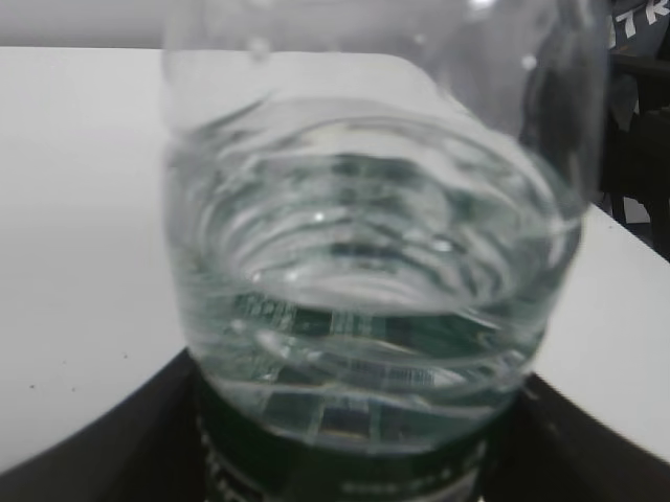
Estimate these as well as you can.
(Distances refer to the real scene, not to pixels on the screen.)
As the crow flies, pixel (99, 105) to pixel (102, 295) is 206 millimeters.
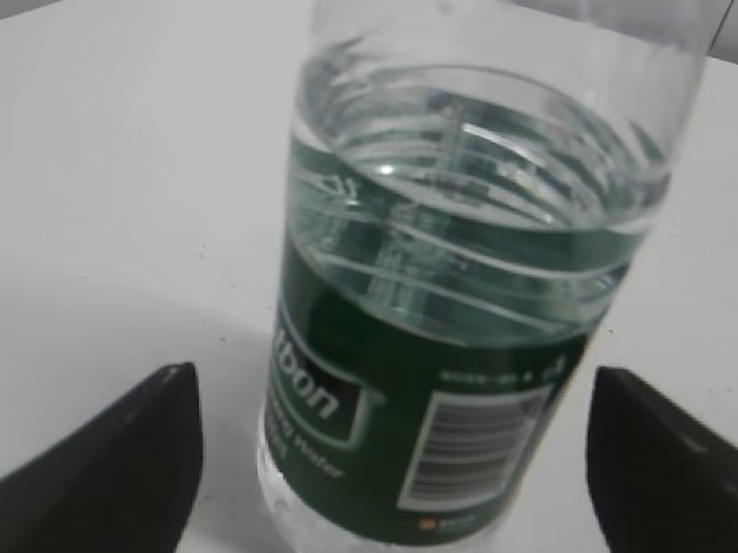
As the crow flies, pixel (626, 494) to pixel (584, 79) is 381 millimeters.
